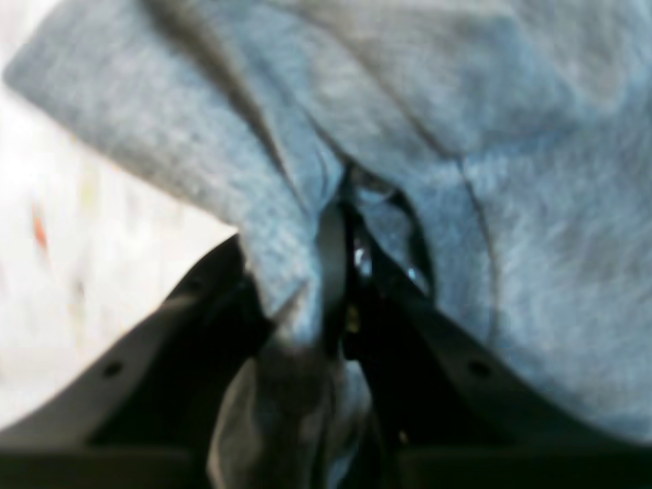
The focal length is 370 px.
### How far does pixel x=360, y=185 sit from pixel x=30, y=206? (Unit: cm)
12.8 centimeters

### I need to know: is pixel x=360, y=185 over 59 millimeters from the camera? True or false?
true

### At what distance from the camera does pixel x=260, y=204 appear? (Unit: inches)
3.6 inches

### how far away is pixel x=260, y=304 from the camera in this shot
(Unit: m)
0.092 meters

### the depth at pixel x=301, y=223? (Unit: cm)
9.3 centimeters

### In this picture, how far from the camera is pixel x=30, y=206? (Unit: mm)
136 millimeters

